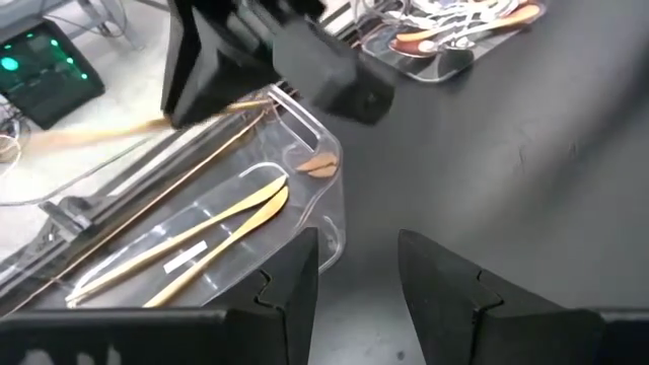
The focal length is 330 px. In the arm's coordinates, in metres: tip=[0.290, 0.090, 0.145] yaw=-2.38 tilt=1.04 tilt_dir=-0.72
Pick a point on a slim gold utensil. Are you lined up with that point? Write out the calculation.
Slim gold utensil: pixel (109, 279)
Spot straight below the gripper: (376, 350)
Error right in the picture ~ -0.237 m
Error up in the picture ~ 0.067 m
Picture right, in the arm's axes = (cos(yaw), sin(yaw)) = (cos(-2.38), sin(-2.38)) = (-0.724, -0.690)
Picture up, in the arm's axes = (-sin(yaw), cos(yaw)) = (0.690, -0.724)
Move = error right * picture right + error up * picture up = -0.237 * (-0.724, -0.690) + 0.067 * (0.690, -0.724) = (0.218, 0.115) m
Target = tip + move = (0.290, 0.090) + (0.218, 0.115) = (0.508, 0.205) m
Distance to move = sqrt(0.218**2 + 0.115**2) = 0.246 m
Lined up (within 0.02 m)? 0.246 >= 0.02, so no
